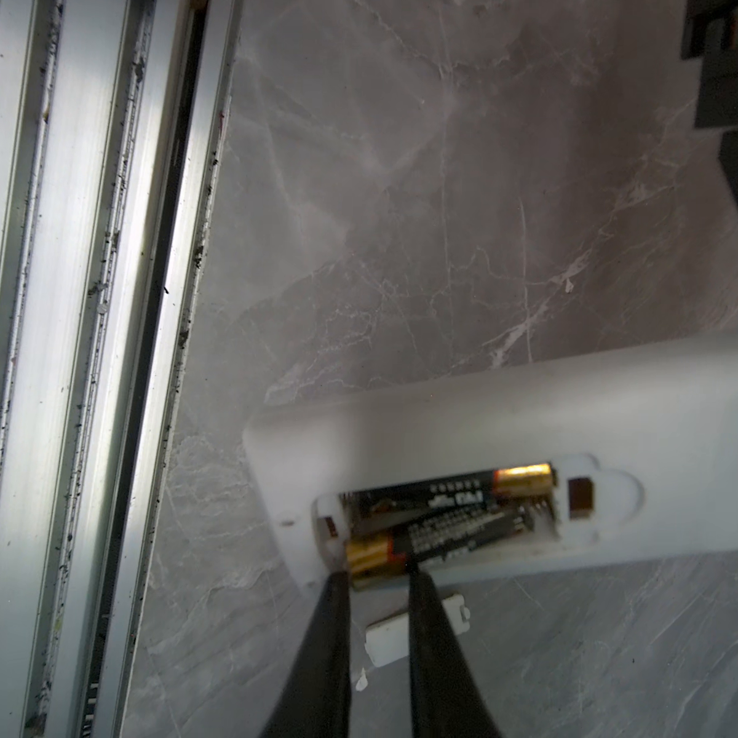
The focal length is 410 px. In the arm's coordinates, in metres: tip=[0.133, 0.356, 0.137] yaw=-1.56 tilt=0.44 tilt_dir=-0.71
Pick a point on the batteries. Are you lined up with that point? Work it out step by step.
Batteries: pixel (449, 495)
Going straight down, the gripper lands at: (382, 593)
Offset right in the picture ≈ 0.013 m
Offset up in the picture ≈ 0.023 m
Picture right, in the arm's axes = (cos(yaw), sin(yaw)) = (cos(-1.56), sin(-1.56)) = (0.011, -1.000)
Picture up, in the arm's axes = (-sin(yaw), cos(yaw)) = (1.000, 0.011)
Move = offset right × picture right + offset up × picture up = 0.013 × (0.011, -1.000) + 0.023 × (1.000, 0.011) = (0.023, -0.013) m
New position = tip + move = (0.133, 0.356) + (0.023, -0.013) = (0.156, 0.343) m
Length of the move = √(0.023² + (-0.013)²) = 0.026 m
Lined up (within 0.02 m)? 0.026 ≥ 0.02, so no
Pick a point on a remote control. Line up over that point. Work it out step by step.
Remote control: pixel (641, 416)
Going straight down, the gripper lands at: (382, 593)
Offset right in the picture ≈ 0.044 m
Offset up in the picture ≈ 0.042 m
Picture right, in the arm's axes = (cos(yaw), sin(yaw)) = (cos(-1.56), sin(-1.56)) = (0.011, -1.000)
Picture up, in the arm's axes = (-sin(yaw), cos(yaw)) = (1.000, 0.011)
Move = offset right × picture right + offset up × picture up = 0.044 × (0.011, -1.000) + 0.042 × (1.000, 0.011) = (0.042, -0.044) m
New position = tip + move = (0.133, 0.356) + (0.042, -0.044) = (0.175, 0.312) m
Length of the move = √(0.042² + (-0.044)²) = 0.061 m
Lined up already (within 0.02 m)? 0.061 ≥ 0.02, so no
